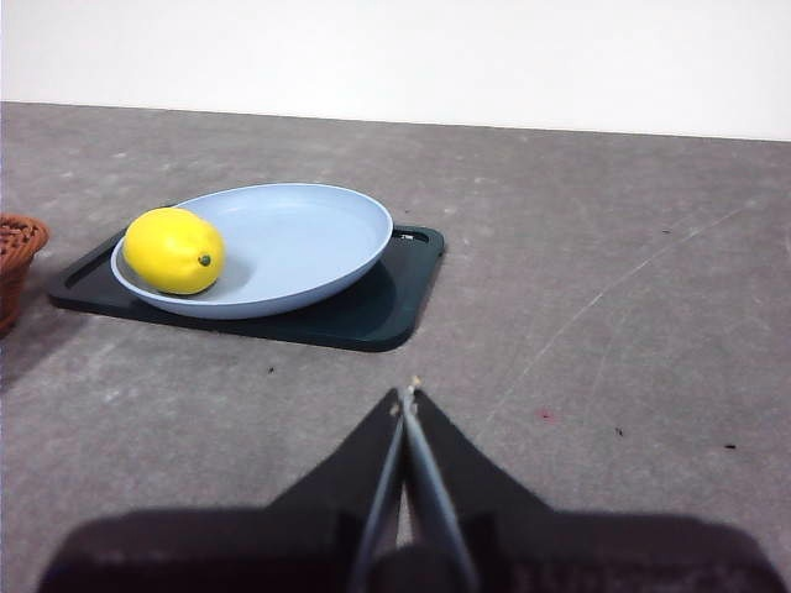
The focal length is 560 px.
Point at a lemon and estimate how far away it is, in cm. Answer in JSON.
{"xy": [174, 250], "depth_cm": 35.3}
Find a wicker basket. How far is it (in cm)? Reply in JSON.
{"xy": [22, 234], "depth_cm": 34.6}
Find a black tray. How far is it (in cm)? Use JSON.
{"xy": [372, 318], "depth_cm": 36.5}
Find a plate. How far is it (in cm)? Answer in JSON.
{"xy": [303, 241], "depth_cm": 45.1}
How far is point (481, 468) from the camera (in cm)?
9.1
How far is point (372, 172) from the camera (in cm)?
61.3
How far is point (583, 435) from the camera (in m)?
0.286
